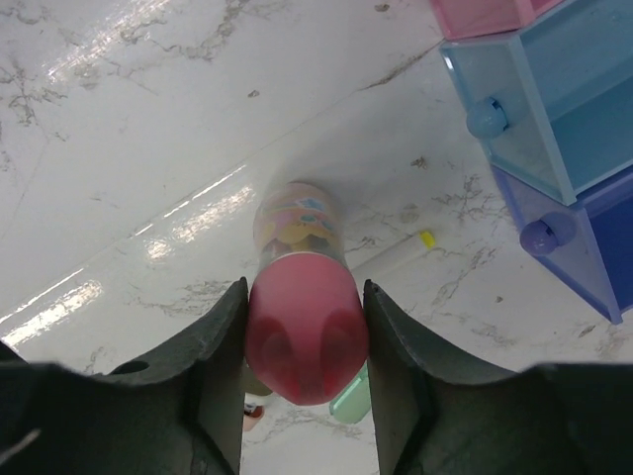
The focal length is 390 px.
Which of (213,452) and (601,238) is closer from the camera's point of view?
(213,452)

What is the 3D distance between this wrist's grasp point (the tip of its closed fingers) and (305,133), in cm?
10.5

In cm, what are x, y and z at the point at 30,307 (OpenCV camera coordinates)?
(-18.8, 4.6, 25.3)

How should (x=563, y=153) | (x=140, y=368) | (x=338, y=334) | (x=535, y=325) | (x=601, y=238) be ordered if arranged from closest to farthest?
(x=140, y=368) < (x=338, y=334) < (x=563, y=153) < (x=601, y=238) < (x=535, y=325)

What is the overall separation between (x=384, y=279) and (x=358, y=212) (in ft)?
0.170

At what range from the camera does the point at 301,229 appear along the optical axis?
0.533 ft

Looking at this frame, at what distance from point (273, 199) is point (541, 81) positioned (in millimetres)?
160

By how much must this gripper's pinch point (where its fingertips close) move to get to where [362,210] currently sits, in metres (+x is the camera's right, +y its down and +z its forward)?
(0.031, -0.038, 0.089)

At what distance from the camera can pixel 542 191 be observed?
0.175 metres

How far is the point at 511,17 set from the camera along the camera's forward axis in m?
0.134

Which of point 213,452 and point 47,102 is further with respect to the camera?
point 47,102

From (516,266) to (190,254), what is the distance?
0.216 metres

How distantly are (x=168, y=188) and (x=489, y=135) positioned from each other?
6.87 inches

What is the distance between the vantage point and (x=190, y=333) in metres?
0.095

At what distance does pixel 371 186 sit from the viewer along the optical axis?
0.232m

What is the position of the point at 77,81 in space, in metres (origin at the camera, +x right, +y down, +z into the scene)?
(-0.124, -0.082, 0.200)

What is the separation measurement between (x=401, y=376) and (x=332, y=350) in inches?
1.48

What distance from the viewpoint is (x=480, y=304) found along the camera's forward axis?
0.892ft

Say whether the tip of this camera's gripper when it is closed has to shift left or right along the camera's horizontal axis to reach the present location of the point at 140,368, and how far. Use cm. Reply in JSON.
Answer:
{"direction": "left", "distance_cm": 3.1}

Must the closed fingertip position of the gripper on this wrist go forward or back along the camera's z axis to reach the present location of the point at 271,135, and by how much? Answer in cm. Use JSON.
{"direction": "forward", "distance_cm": 6.8}

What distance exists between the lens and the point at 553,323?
0.283m

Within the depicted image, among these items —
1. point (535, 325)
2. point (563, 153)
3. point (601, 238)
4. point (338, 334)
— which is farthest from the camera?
point (535, 325)

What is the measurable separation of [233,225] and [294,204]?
0.063 metres

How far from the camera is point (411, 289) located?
0.865 feet

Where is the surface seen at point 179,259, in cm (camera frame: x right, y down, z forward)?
(-8.6, 1.4, 24.5)

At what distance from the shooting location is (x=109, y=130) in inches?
8.30
